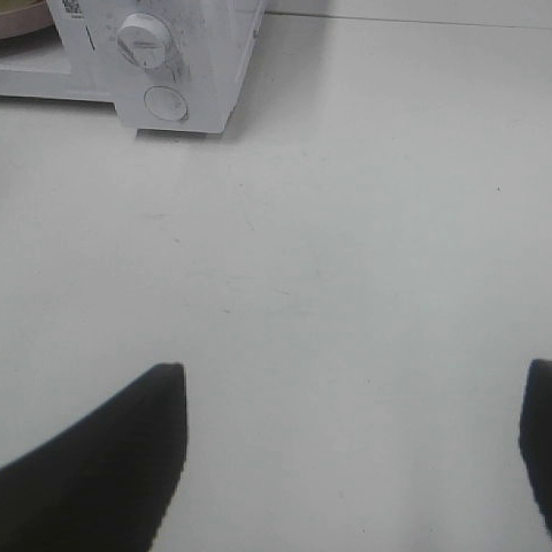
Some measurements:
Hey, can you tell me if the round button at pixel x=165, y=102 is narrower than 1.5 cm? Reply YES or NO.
NO
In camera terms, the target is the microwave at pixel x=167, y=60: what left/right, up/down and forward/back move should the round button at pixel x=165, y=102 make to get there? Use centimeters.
1.3 cm right, 2.5 cm up, 3.4 cm back
